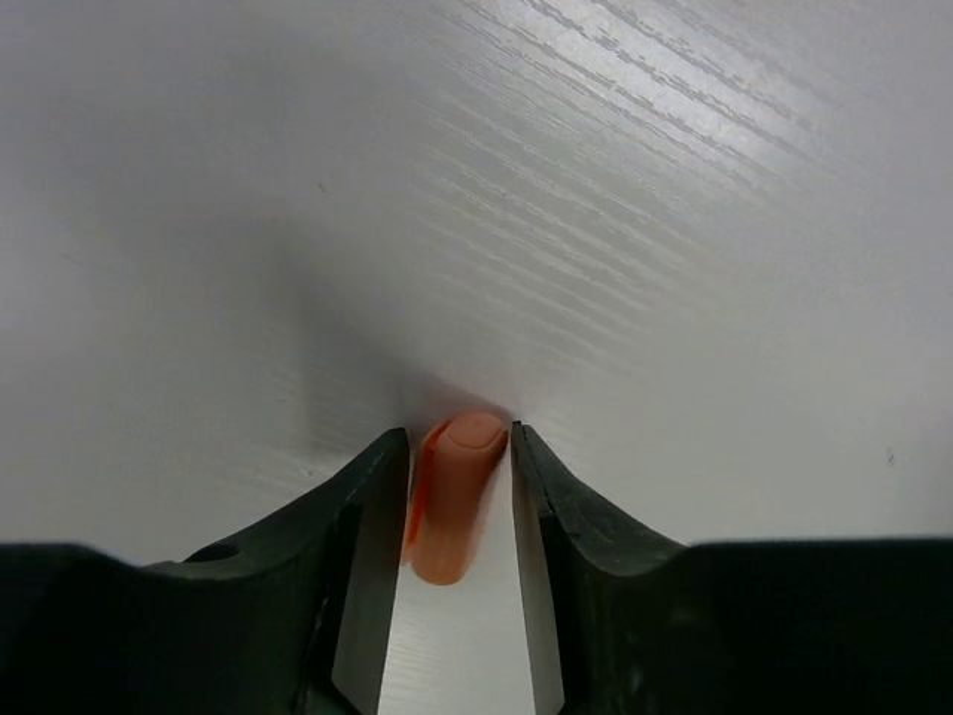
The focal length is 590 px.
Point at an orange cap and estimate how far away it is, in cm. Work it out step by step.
Location: (454, 514)
Edge pixels: (422, 578), (473, 409)
Span in pixels = sqrt((473 - 422)^2 + (578 - 409)^2) = 177 px
Physical span ≈ 4.7 cm
Distance from the camera = focal length * physical span / span in pixels = 590 * 4.7 / 177 = 15.7 cm
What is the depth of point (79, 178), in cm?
11.6
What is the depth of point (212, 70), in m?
0.111
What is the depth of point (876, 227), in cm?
14.5
